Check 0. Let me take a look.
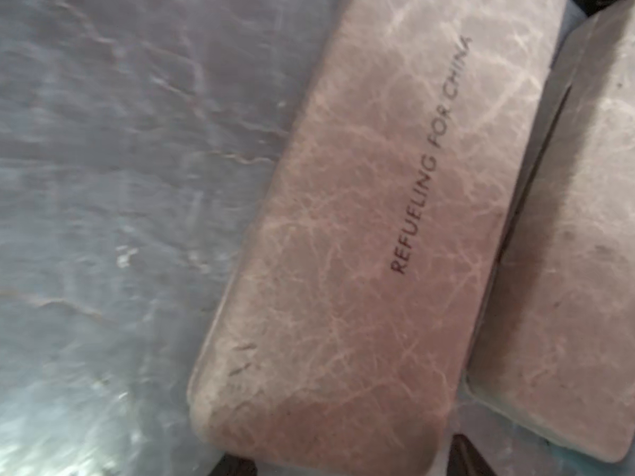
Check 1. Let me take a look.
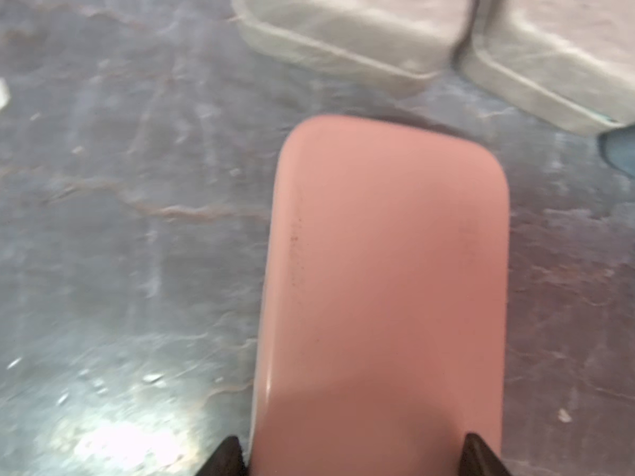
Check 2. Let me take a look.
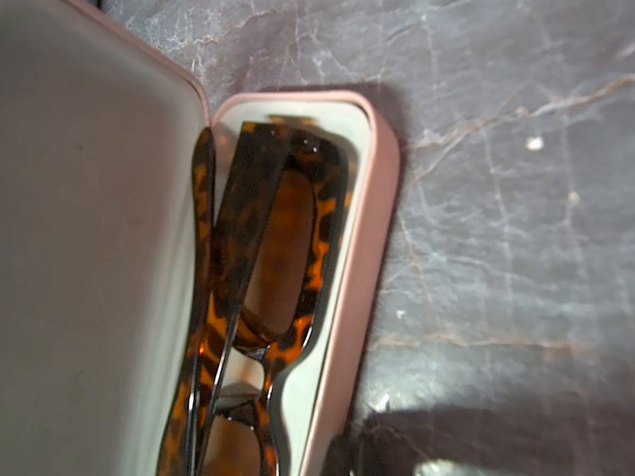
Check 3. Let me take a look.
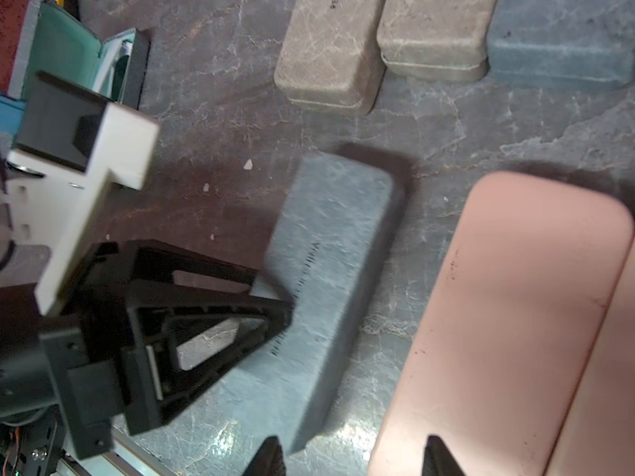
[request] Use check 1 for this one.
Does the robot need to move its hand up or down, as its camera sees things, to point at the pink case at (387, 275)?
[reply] Camera frame says up.
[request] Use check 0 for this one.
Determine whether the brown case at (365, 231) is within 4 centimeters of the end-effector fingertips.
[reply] no
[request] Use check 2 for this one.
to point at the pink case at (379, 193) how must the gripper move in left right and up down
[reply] 0.7 centimeters to the right and 6.0 centimeters up to line up with the pink case at (379, 193).
